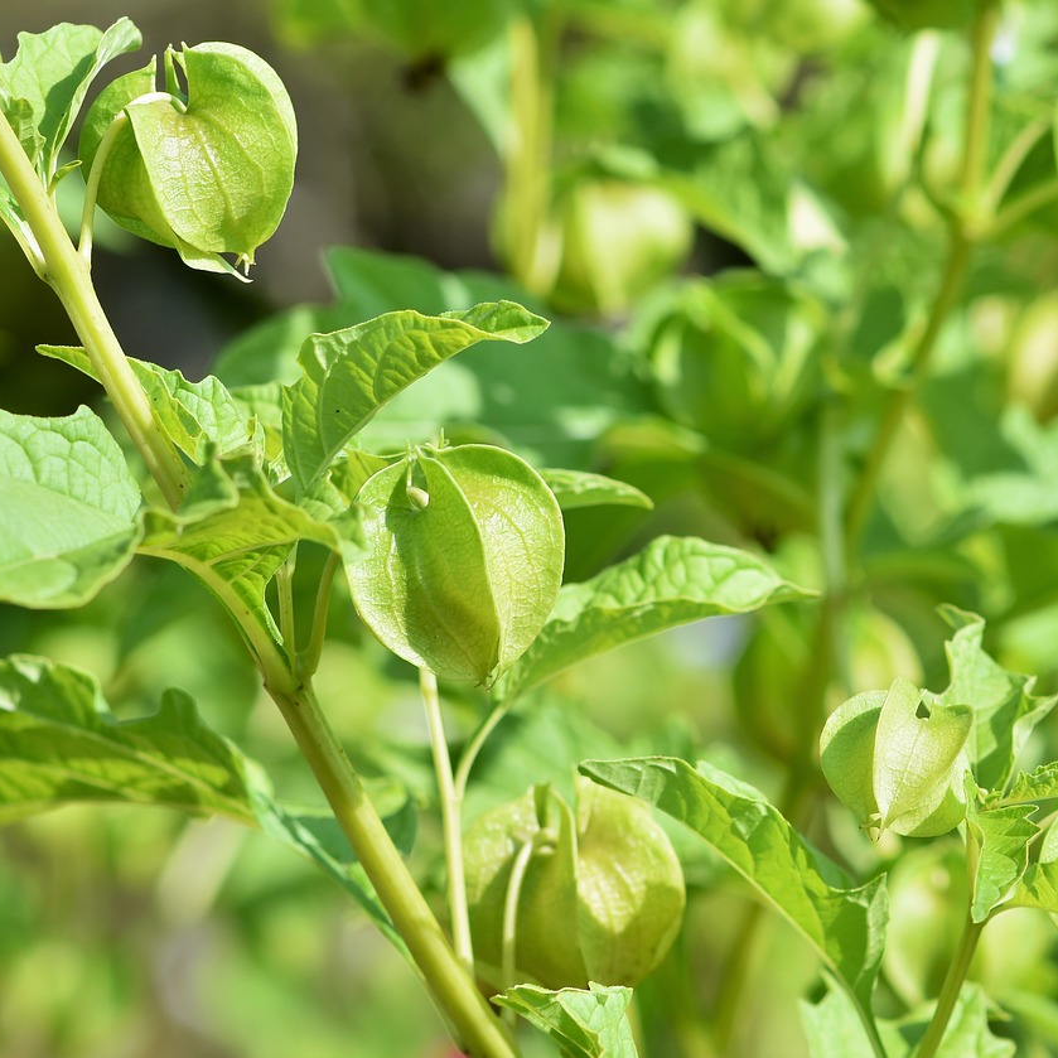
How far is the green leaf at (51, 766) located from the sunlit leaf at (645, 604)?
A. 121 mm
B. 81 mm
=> B. 81 mm
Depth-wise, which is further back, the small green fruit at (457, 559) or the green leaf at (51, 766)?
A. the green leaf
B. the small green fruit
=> A. the green leaf
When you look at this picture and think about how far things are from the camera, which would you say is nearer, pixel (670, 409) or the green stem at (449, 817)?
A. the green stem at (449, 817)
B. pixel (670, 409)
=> A. the green stem at (449, 817)
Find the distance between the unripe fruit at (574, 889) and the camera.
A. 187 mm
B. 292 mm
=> B. 292 mm
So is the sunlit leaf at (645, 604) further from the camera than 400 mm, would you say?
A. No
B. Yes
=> A. No
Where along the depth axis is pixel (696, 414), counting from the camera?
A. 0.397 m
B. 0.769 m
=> A. 0.397 m
